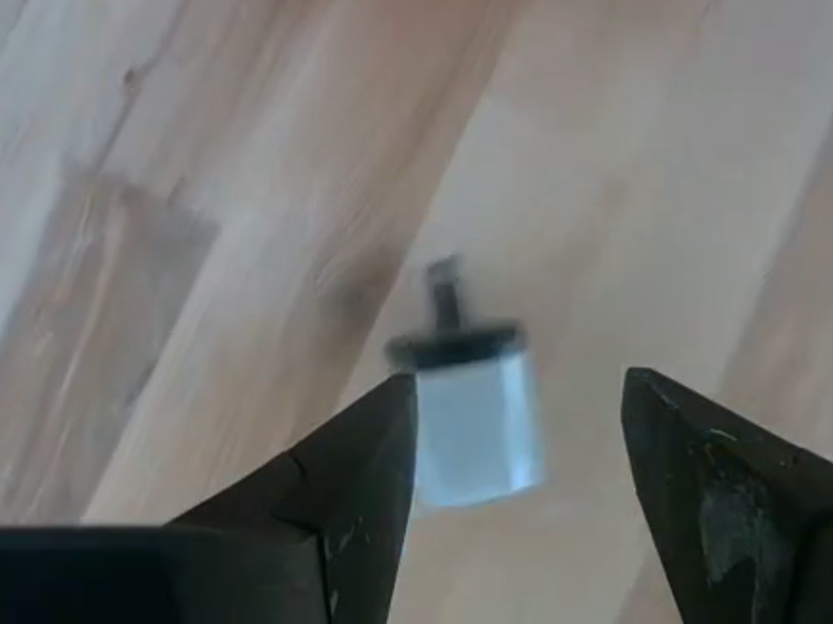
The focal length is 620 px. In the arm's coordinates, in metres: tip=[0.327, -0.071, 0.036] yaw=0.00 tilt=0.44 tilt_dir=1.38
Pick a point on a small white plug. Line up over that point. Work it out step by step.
Small white plug: at (472, 427)
Going straight down, the gripper lands at: (513, 386)
Gap right in the image: about -0.009 m
Gap up in the image: about -0.009 m
Image right, in the arm's axes = (cos(yaw), sin(yaw)) = (cos(0.00), sin(0.00)) = (1.000, 0.000)
Image up, in the arm's axes = (-sin(yaw), cos(yaw)) = (0.000, 1.000)
Move = gap right * image right + gap up * image up = -0.009 * (1.000, 0.000) + (-0.009) * (0.000, 1.000) = (-0.009, -0.009) m
Target = tip + move = (0.327, -0.071) + (-0.009, -0.009) = (0.318, -0.080) m
Length of the move = sqrt((-0.009)^2 + (-0.009)^2) = 0.013 m
Lined up to begin with (within 0.02 m)? 0.013 < 0.02, so yes
